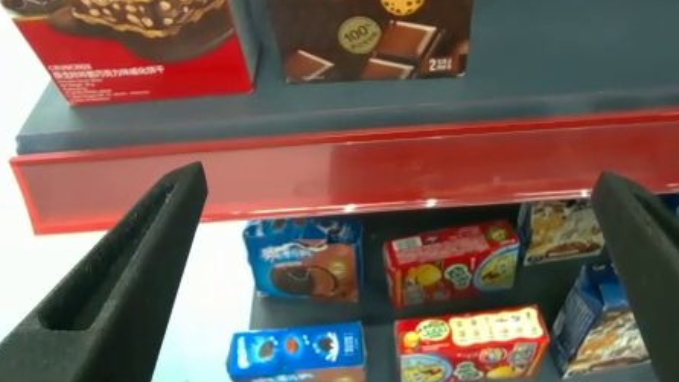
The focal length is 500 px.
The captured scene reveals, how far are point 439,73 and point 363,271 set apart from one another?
0.38m

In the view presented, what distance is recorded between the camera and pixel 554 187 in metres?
0.23

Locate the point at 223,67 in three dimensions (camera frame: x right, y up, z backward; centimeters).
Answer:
(-5.3, 5.6, -23.2)

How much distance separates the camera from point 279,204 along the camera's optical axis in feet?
0.77

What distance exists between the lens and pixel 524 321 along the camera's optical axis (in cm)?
46.5

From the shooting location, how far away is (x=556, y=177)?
228 millimetres

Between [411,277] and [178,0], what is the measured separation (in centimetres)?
39.6

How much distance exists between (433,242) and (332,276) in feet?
0.39

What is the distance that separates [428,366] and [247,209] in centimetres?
31.4

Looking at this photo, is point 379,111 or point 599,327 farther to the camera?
point 599,327

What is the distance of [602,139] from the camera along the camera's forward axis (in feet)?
0.72

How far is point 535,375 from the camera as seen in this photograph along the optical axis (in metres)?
0.50

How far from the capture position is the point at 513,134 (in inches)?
8.60

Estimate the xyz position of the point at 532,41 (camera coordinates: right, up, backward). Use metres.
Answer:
(0.097, 0.075, -0.250)

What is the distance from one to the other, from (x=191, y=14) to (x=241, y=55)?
1.04 inches

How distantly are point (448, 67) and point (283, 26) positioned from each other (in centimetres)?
7.6

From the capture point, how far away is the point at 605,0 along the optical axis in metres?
0.27

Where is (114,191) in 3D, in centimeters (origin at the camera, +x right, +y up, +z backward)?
(-10.4, 0.0, -23.5)

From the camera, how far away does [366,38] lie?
22.2 centimetres

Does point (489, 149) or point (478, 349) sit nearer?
point (489, 149)
